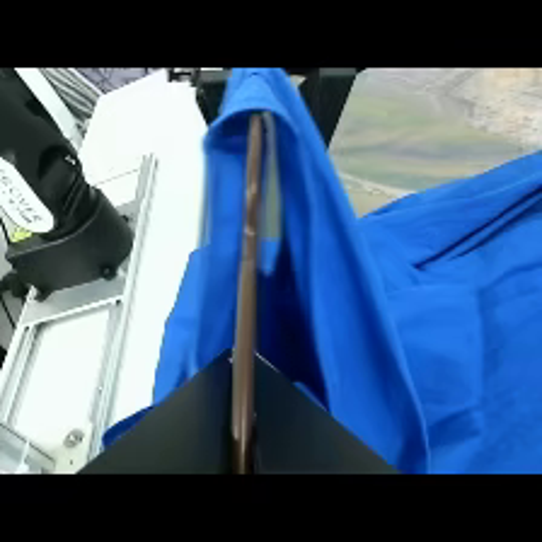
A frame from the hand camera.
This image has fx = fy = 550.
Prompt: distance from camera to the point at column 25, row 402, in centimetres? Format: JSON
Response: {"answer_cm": 64.2}

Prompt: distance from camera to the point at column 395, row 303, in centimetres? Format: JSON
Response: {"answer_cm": 48.6}

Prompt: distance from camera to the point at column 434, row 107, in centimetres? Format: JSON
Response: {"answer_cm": 69.5}

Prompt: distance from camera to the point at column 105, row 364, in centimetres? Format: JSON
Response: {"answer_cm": 62.6}

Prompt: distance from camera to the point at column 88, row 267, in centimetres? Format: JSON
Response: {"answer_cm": 71.2}

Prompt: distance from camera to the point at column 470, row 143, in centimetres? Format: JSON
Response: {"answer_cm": 62.6}

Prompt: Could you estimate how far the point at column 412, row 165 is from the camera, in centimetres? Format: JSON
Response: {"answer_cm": 64.3}

